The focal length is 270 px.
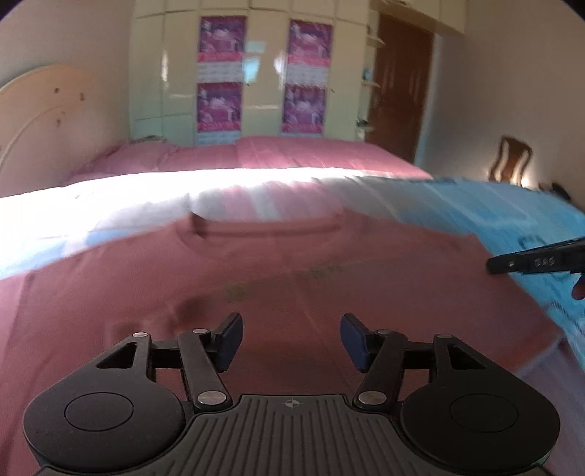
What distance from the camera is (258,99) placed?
6.716 feet

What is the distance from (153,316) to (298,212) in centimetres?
21.0

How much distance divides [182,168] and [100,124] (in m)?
0.77

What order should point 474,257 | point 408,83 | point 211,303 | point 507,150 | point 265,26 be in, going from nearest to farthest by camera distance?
1. point 211,303
2. point 474,257
3. point 265,26
4. point 507,150
5. point 408,83

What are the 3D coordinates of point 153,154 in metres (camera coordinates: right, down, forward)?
(-0.852, -0.625, 1.463)

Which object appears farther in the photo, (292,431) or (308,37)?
(308,37)

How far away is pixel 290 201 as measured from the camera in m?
0.36

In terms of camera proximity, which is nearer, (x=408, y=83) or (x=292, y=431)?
(x=292, y=431)

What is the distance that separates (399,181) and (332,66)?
2167 millimetres

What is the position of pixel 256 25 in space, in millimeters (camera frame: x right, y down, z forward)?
(-289, -1851, 1618)

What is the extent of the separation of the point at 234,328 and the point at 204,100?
7.702 feet

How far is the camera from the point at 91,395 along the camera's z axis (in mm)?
51

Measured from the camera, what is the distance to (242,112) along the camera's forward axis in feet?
6.82

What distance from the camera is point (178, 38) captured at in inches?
60.36

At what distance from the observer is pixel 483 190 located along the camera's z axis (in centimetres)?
51.5

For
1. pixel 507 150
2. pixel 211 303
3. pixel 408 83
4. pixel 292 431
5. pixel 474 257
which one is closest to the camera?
pixel 292 431

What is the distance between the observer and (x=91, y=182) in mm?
374

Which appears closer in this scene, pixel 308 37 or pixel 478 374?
pixel 478 374

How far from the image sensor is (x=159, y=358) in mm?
88

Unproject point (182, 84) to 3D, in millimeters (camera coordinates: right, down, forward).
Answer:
(-895, -1396, 1795)

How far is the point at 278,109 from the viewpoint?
2.14 m

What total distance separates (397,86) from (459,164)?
1.13 metres

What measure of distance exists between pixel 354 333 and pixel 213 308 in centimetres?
11.8
